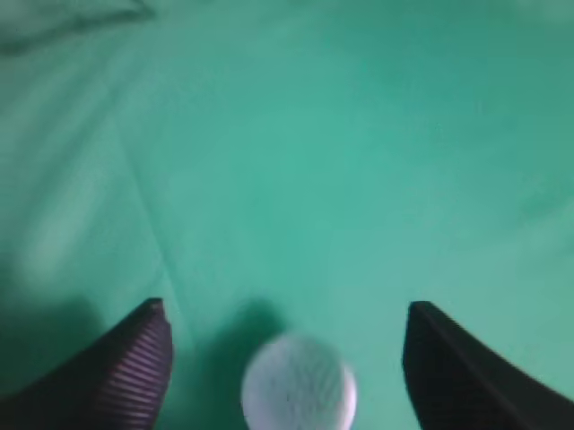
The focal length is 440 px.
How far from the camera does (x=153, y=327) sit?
0.319 feet

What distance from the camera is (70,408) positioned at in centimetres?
6.6

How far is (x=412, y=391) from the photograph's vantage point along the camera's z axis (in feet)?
0.327

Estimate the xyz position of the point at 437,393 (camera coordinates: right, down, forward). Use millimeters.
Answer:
(28, 37, 85)

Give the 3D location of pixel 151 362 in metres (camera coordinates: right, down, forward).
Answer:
(-0.029, 0.034, 0.093)

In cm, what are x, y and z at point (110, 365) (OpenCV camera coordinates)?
(-3.2, 3.0, 8.0)

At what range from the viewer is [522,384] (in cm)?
7.6

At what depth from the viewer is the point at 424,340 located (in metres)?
0.095

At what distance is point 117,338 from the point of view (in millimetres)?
89

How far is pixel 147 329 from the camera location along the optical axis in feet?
0.311

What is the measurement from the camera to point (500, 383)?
0.075 meters

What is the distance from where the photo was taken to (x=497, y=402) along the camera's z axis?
0.228ft
